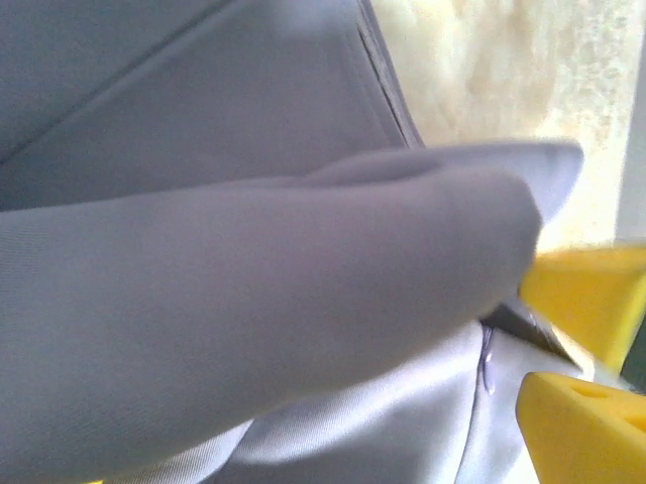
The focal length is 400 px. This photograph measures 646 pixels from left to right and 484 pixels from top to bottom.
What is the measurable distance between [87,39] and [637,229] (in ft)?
2.136

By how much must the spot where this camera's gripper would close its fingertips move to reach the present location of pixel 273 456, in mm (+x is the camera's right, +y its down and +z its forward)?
(-15, 35, 36)

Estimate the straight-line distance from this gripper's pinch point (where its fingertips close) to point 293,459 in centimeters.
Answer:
5.7

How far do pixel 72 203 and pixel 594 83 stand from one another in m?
0.407

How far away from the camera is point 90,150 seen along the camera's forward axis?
0.089m

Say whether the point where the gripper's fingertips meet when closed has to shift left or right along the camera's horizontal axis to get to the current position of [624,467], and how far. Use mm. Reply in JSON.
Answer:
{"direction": "right", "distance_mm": 49}

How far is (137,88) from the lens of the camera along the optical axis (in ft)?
0.307

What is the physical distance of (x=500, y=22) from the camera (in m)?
0.209

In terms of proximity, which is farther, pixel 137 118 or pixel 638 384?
pixel 638 384

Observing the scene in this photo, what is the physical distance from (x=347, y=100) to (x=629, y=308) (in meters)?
0.111

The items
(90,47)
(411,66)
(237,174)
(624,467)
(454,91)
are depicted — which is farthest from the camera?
(454,91)

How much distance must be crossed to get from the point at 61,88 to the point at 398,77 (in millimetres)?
120

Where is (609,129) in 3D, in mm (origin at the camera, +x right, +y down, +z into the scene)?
(297, -117, 397)

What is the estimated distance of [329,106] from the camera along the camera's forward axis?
0.136 meters

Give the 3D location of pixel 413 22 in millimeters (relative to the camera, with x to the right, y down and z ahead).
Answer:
(39, -90, 160)

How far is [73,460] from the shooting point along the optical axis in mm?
70

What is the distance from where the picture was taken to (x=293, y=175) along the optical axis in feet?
0.425

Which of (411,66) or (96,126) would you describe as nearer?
(96,126)

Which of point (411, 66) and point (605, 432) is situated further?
point (411, 66)

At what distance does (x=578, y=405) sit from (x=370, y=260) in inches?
2.00

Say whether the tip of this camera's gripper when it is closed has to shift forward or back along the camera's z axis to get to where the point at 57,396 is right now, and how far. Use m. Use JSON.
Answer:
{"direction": "back", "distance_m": 0.026}

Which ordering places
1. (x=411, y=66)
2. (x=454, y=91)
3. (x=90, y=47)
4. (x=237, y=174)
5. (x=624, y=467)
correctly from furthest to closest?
1. (x=454, y=91)
2. (x=411, y=66)
3. (x=237, y=174)
4. (x=90, y=47)
5. (x=624, y=467)

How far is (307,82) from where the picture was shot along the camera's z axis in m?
0.128

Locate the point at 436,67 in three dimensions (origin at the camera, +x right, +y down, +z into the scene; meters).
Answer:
(0.053, -0.079, 0.175)

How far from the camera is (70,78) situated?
0.276 ft

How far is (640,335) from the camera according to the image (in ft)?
0.388

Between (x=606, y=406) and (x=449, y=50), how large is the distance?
16.1 cm
